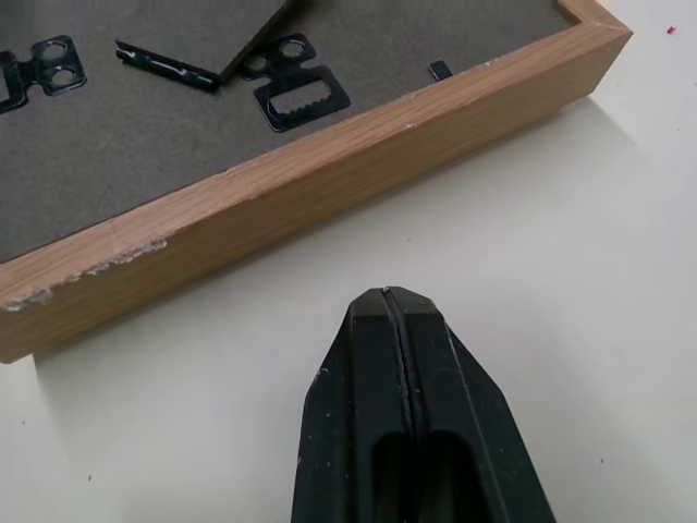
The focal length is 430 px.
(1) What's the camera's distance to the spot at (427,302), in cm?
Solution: 8.4
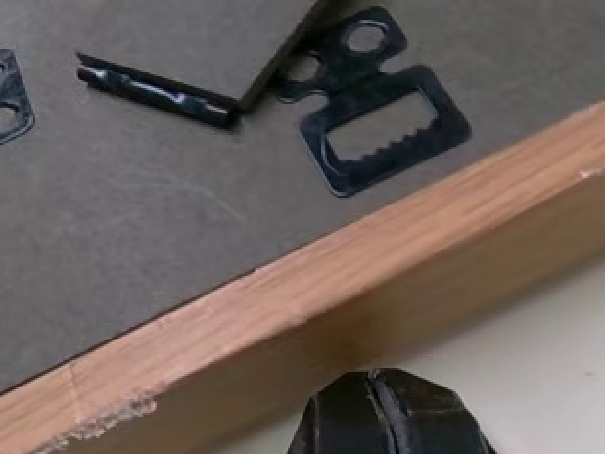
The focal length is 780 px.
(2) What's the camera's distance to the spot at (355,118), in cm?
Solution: 10.5
